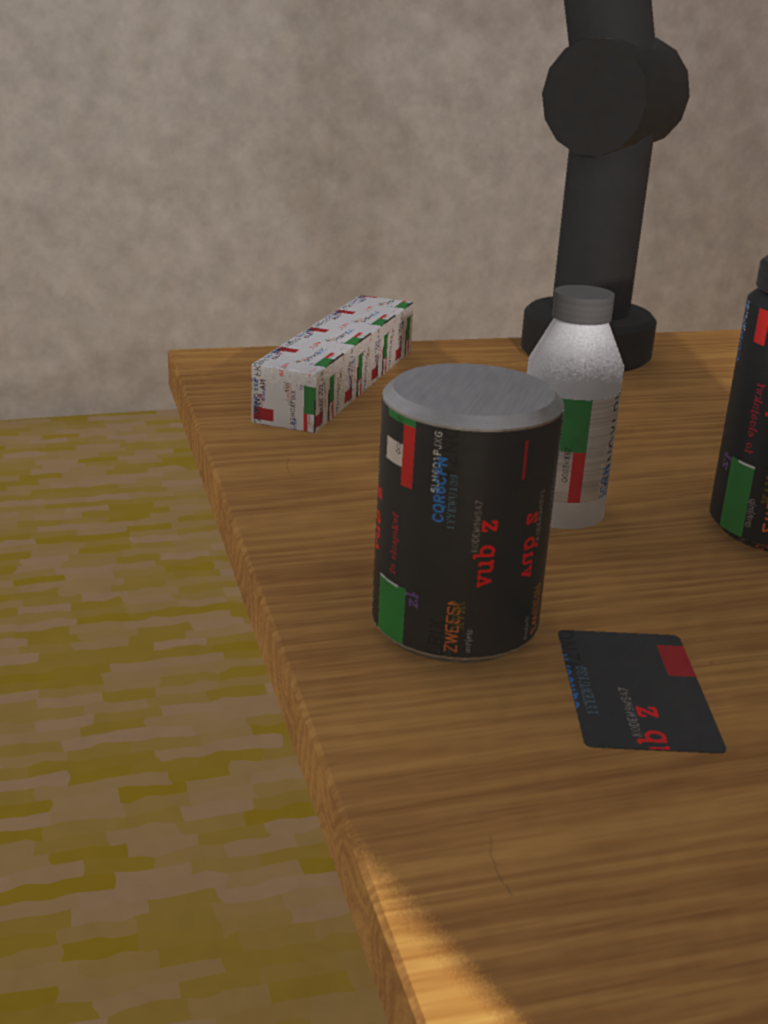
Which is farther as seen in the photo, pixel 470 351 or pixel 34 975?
pixel 34 975

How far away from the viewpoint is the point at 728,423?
599mm

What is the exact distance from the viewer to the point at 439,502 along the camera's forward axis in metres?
0.455

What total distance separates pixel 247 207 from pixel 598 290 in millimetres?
2607

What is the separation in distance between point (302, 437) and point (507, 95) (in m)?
2.698

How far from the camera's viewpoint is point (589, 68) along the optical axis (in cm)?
79.1

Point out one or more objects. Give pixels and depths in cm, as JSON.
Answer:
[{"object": "box", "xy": [330, 363], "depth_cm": 72.8}, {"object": "bottle", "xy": [587, 397], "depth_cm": 58.3}]

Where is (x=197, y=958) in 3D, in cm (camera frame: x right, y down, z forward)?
(-23.1, 55.2, 143.7)

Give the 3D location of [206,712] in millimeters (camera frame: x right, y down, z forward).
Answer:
(-292, 330, 1914)

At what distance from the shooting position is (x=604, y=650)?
0.500m

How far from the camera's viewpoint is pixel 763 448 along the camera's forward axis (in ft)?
1.893

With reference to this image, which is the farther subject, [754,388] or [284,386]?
[284,386]

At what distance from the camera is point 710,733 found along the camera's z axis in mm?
448

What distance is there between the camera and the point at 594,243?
844 millimetres

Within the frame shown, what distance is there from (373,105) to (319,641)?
9.161 ft

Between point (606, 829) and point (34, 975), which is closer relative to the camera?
point (606, 829)

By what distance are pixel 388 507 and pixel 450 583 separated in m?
0.040

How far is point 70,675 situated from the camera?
6.543ft
